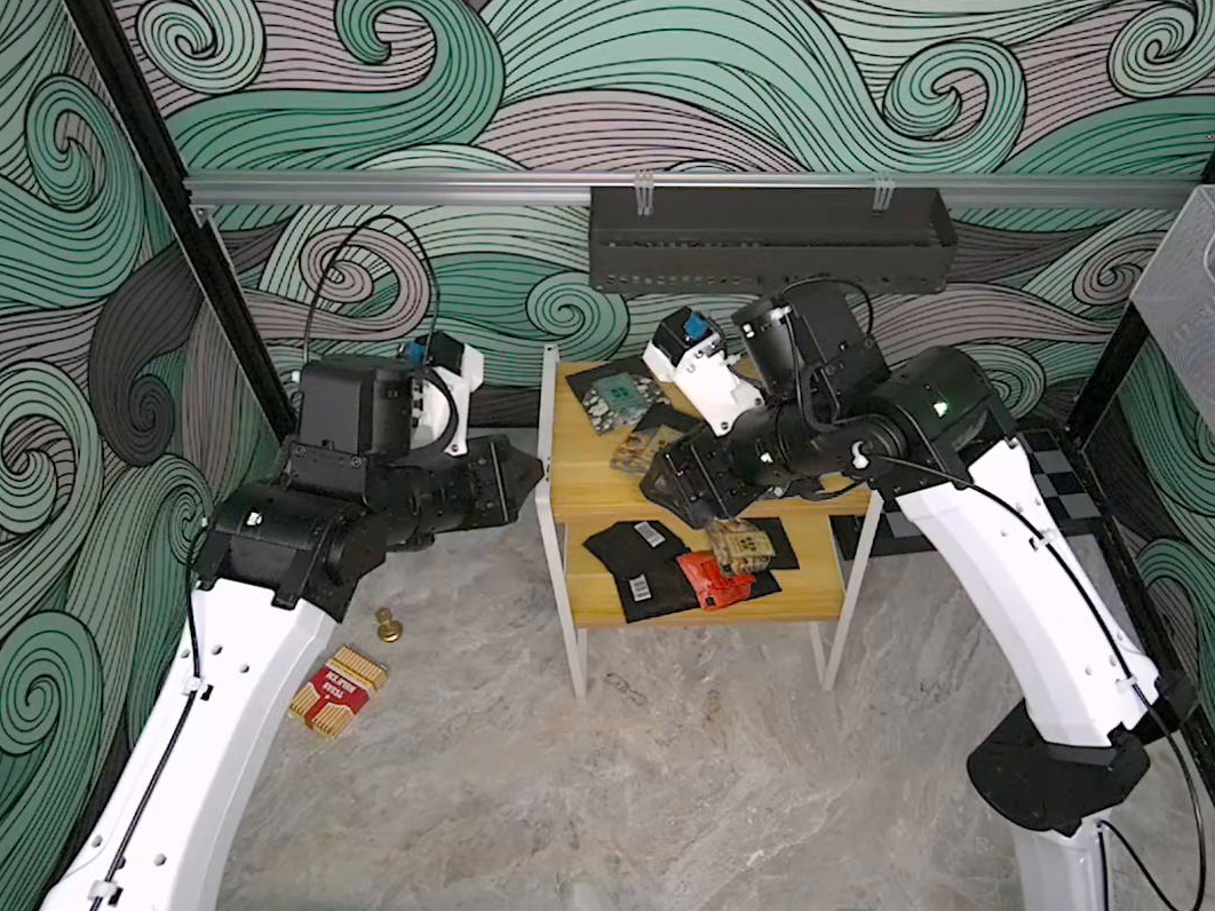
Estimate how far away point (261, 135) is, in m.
0.943
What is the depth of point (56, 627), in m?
0.795
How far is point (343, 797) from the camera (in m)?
0.886
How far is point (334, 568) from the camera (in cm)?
46.2
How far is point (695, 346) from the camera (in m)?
0.595
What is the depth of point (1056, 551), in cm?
47.5
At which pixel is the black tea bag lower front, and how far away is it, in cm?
(662, 587), 86.0 cm
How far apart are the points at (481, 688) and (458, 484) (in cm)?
45.0
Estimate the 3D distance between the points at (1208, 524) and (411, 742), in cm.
97.5
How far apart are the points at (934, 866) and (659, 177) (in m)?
0.804
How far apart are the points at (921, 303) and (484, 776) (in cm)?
81.6
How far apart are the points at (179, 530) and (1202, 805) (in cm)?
119.4
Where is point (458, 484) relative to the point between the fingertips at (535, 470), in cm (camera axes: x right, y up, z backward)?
-4.1, -1.3, 11.0
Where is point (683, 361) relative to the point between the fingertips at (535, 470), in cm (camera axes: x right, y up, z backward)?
12.0, 7.5, 10.6
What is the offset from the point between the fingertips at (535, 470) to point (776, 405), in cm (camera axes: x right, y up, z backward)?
18.3, 4.1, 12.6
